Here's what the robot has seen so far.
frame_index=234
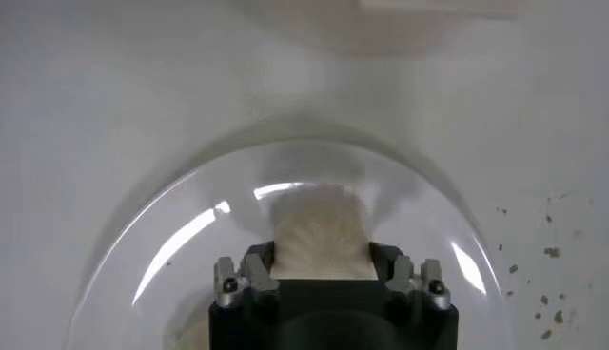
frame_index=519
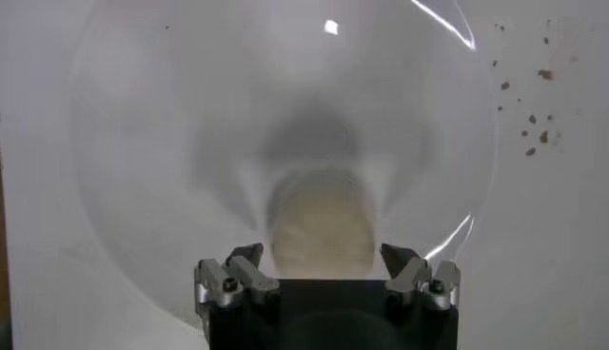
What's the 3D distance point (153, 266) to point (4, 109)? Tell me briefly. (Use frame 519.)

Straight line: 16 cm.

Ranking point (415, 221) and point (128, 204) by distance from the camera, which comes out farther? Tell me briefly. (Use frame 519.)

That's point (415, 221).

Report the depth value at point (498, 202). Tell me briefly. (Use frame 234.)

27 cm, roughly.

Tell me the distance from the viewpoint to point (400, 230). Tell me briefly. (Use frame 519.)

Its depth is about 26 cm.

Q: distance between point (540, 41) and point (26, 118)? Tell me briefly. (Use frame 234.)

The distance is about 43 cm.

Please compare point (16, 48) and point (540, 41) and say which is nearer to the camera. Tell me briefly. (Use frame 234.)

Going with point (16, 48).

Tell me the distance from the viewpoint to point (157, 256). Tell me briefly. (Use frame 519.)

24 cm.

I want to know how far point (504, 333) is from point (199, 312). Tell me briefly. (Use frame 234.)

Somewhere around 24 cm.

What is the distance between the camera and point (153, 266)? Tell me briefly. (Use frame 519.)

Close to 24 cm.

